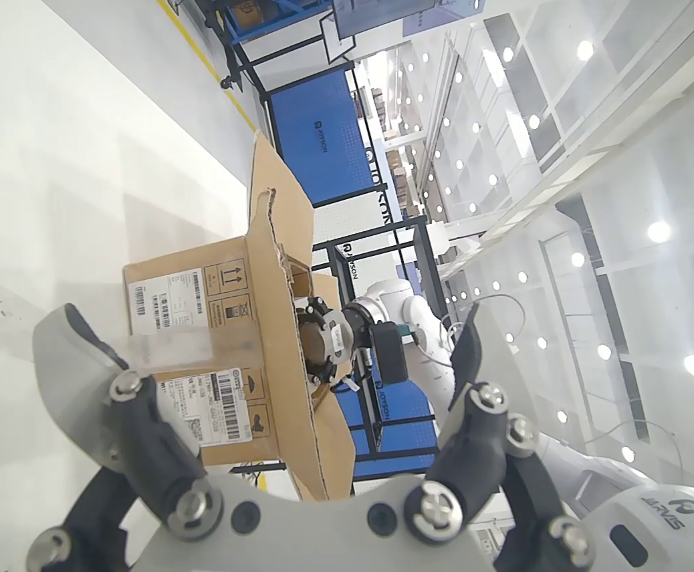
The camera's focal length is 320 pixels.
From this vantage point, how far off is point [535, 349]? 5.82 metres
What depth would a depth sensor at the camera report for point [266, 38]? 2.97 metres
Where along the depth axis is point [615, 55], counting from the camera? 3.46 metres
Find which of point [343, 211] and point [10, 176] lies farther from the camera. Point [343, 211]
